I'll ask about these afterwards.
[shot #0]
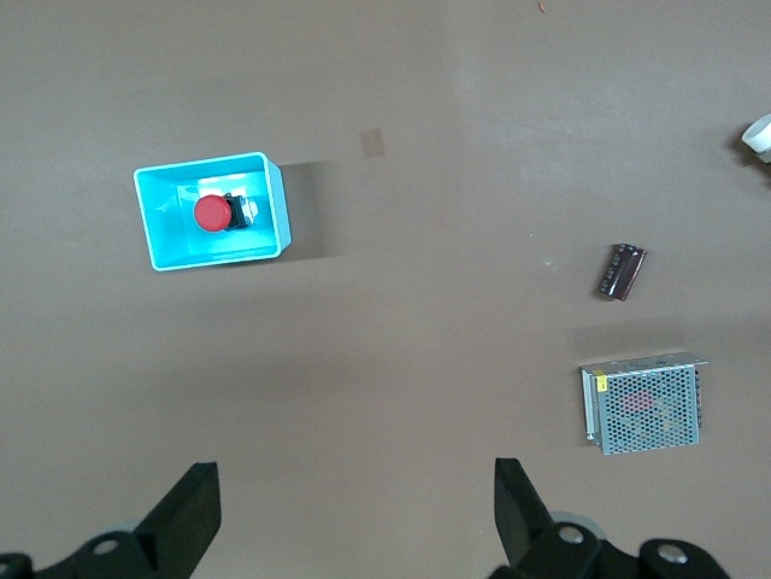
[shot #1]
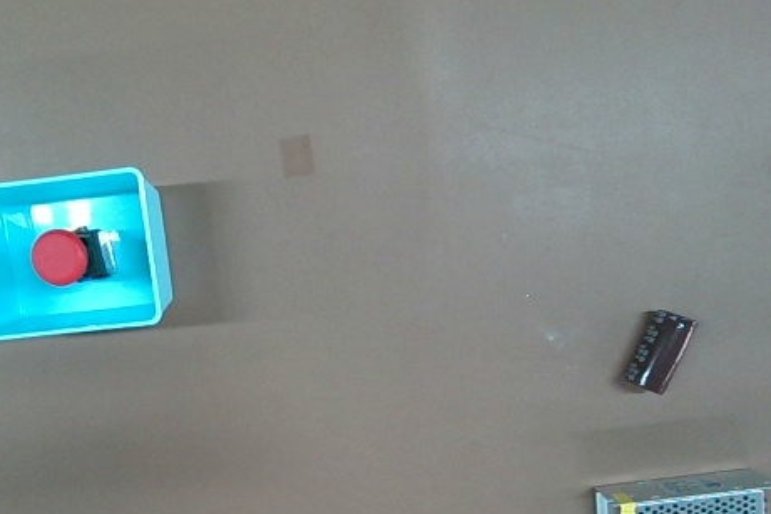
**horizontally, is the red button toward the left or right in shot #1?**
left

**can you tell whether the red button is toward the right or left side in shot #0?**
left

